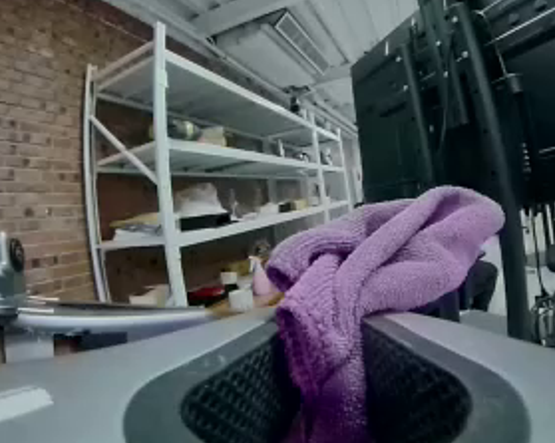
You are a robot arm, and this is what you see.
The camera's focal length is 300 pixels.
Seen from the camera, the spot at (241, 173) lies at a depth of 2.73 m.
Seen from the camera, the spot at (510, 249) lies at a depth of 0.51 m.
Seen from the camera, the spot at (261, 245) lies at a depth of 2.85 m.
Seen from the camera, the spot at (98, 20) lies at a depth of 1.55 m.
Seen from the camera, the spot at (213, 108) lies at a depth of 2.08 m.
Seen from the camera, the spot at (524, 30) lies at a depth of 0.40 m.
